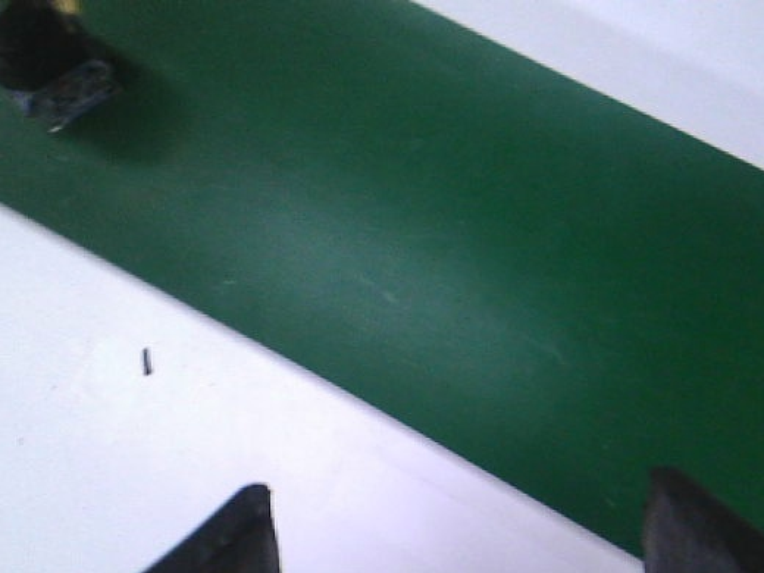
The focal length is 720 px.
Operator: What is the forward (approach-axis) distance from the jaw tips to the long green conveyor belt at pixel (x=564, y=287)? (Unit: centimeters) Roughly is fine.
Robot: 16 centimeters ahead.
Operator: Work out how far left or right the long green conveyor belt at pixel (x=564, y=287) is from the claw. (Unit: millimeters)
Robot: About 37 millimeters right.
